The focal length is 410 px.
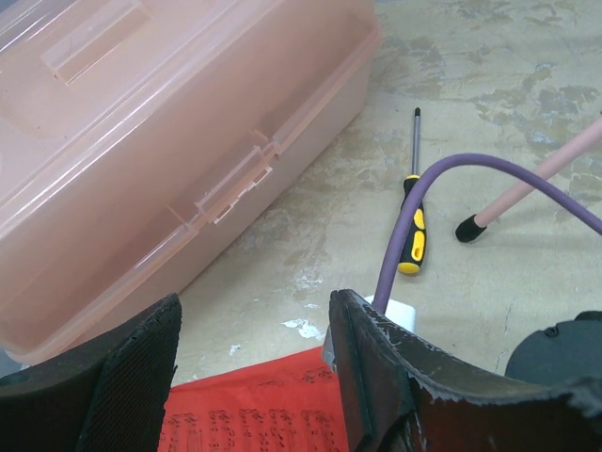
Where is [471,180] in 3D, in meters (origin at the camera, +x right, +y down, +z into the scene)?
(0.176, -0.047, 0.427)

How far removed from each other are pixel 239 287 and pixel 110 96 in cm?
22.1

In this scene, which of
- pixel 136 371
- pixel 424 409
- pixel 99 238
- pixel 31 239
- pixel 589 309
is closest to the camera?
pixel 424 409

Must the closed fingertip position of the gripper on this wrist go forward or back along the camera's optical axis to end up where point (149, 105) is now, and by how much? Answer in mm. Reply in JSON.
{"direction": "forward", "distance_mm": 106}

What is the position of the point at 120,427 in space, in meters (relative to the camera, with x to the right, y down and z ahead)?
(-0.040, 0.044, 0.086)

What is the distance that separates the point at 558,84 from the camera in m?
0.46

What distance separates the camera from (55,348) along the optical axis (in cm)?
29.2

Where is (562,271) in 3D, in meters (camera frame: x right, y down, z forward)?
(0.238, 0.042, 0.377)

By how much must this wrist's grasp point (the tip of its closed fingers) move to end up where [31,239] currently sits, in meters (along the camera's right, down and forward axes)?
(-0.151, -0.018, 0.091)

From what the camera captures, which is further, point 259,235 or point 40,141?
point 259,235

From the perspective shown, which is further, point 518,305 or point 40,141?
point 518,305

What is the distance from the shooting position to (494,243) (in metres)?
0.40

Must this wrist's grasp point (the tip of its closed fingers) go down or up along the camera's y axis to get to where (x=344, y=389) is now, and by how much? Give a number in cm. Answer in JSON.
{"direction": "down", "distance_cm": 2.5}

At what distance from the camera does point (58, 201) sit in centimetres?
23.9

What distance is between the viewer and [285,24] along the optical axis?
0.29m

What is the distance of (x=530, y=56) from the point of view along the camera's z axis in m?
0.48

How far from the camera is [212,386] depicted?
0.37m

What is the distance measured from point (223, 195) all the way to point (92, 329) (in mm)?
151

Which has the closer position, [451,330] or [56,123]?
[56,123]

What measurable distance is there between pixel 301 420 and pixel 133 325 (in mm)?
275

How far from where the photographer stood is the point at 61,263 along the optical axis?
0.26 m

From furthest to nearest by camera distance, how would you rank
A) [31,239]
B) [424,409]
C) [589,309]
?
[589,309] → [31,239] → [424,409]

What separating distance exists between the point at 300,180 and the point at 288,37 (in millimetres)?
180

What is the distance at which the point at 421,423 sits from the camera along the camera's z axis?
0.215 feet

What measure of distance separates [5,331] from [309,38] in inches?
12.04

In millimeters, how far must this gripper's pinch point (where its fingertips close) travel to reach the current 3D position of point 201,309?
278

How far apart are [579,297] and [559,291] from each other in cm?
1.7
